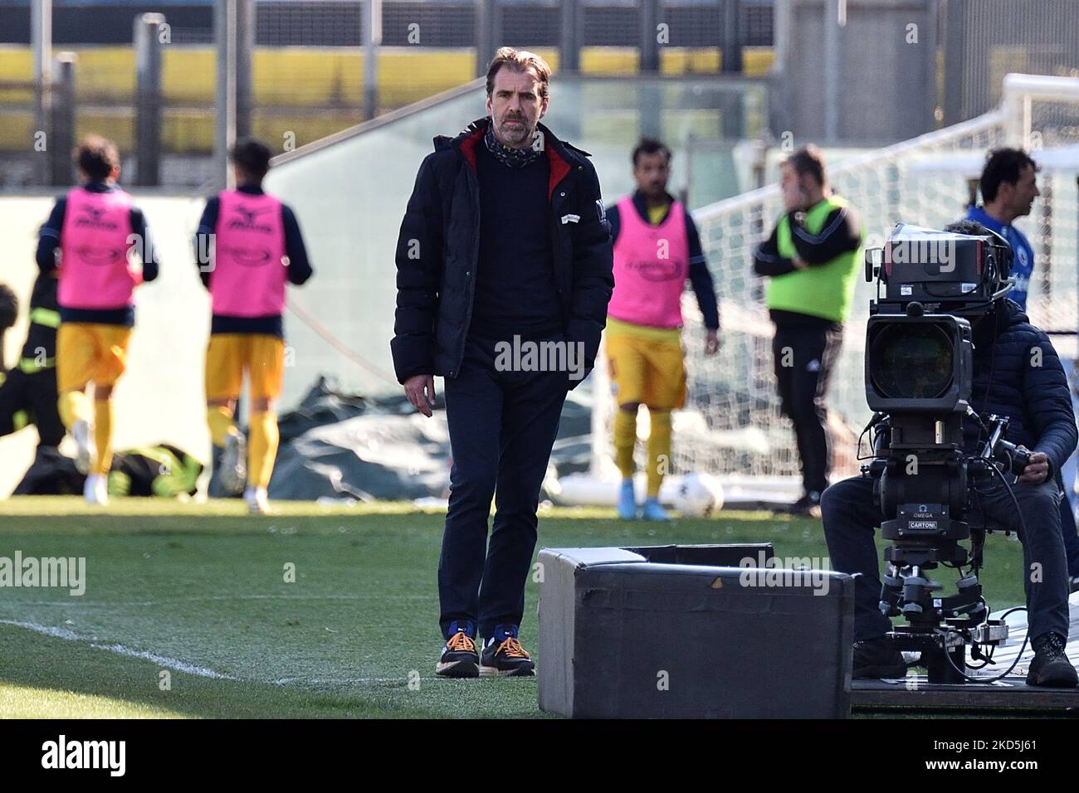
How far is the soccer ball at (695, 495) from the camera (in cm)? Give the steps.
Edges: (674, 497), (724, 497)
True size ≈ 31.9 cm
Size in pixels = 724 - 674 = 50 px
Focal length ≈ 2040 px
Depth = focal length * true size / size in pixels = 2040 * 31.9 / 50 = 1301.5 cm
